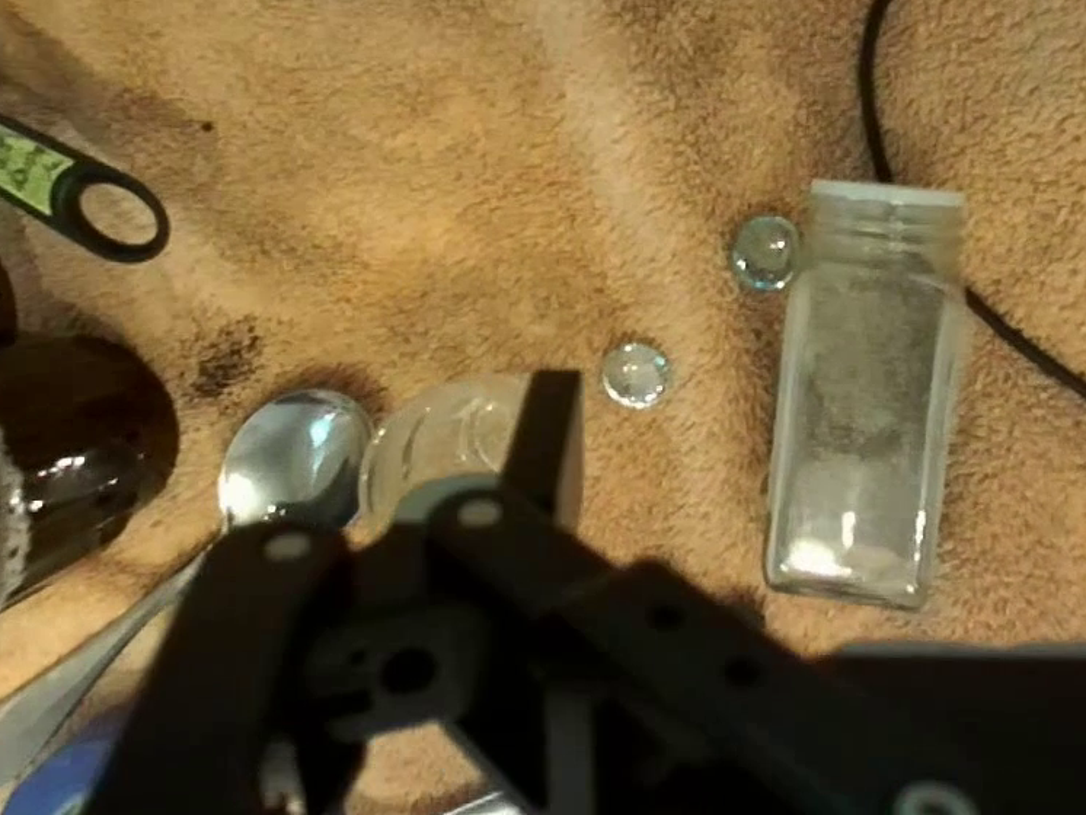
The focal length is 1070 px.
For the jar at (871, 361), the width is 1.7 inches.
The longest side of the jar at (871, 361) is approximately 4.2 inches.
Of the spoon at (296, 448) and the jar at (871, 361), the one nearer the lens is the jar.
From the lens, the tan towel is about 12.0 inches away.
